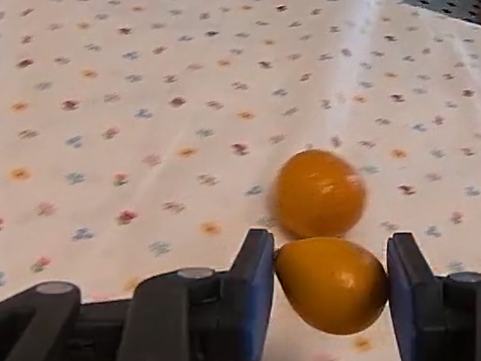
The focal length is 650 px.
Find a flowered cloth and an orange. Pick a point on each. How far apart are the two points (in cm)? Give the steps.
Flowered cloth: at (91, 115), depth ≈ 30.1 cm
Orange: at (332, 280), depth ≈ 13.3 cm
Gap across the image ≈ 12.2 cm
Depth gap = 30.1 − 13.3 = 16.8 cm
Total distance = √(gap across the image² + depth gap²) = √(12.2² + 16.8²) = 20.8 cm
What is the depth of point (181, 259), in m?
0.240
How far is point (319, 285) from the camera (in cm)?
13.3
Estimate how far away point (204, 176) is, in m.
0.286
